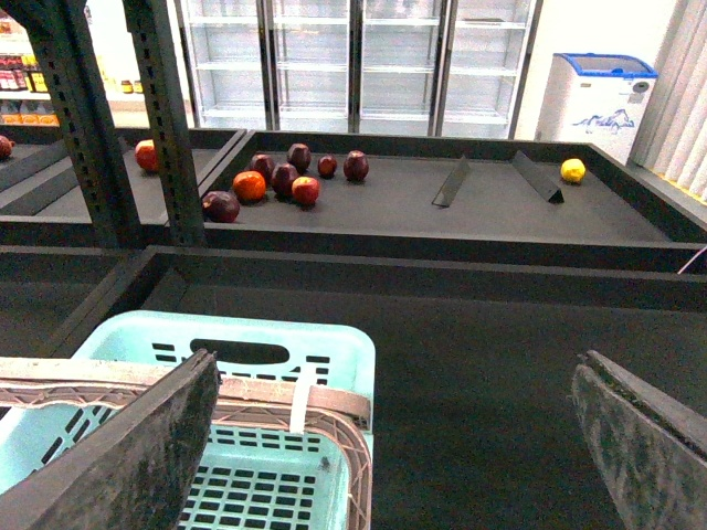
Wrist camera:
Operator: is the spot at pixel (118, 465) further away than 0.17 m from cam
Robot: No.
